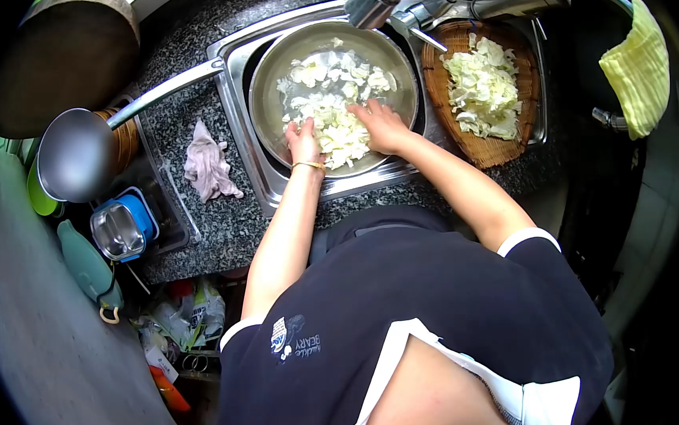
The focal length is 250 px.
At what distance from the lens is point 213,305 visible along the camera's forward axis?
3.464 ft

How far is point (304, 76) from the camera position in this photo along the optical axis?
424 mm

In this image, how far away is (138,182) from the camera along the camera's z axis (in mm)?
451

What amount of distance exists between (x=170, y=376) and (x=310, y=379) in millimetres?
1121

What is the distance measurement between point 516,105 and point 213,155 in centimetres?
63.6

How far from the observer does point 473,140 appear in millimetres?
447

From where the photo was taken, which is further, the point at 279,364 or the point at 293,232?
the point at 293,232

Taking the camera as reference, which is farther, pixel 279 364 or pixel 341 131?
pixel 341 131

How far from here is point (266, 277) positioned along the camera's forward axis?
33.4cm

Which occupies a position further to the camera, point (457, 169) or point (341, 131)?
point (341, 131)

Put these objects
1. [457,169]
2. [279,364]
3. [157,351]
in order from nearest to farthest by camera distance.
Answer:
[279,364]
[457,169]
[157,351]

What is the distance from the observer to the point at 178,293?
102.7cm

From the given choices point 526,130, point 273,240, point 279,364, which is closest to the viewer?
point 279,364

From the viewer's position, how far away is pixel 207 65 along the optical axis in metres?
0.311

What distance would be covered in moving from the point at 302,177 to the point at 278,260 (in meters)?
0.138

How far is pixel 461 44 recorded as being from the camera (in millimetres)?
355

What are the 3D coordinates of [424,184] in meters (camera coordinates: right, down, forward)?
(0.173, -0.058, 0.480)

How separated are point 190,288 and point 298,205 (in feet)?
3.684

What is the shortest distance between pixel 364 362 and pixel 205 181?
0.423 meters

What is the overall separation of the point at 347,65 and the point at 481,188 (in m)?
0.334

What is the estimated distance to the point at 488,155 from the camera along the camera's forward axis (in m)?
0.445

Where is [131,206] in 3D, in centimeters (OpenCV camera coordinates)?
(-42.9, -1.5, 37.1)

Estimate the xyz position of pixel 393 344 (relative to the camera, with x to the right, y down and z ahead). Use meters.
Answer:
(0.042, 0.103, 0.169)
